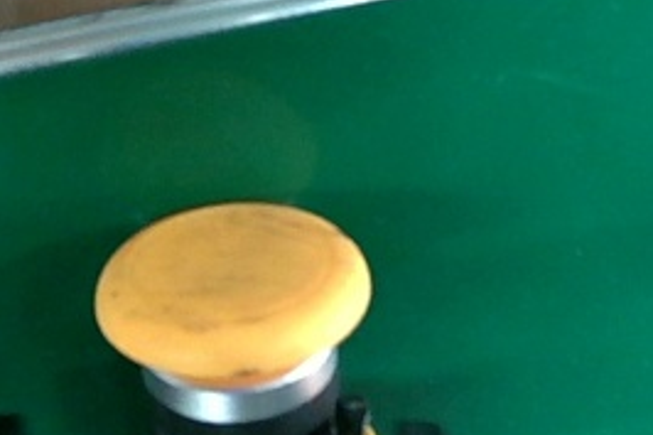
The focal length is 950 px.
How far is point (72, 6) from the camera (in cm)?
20.7
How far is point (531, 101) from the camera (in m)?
0.152
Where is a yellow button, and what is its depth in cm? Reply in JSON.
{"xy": [219, 296], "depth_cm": 13.3}
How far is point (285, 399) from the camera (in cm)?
13.3
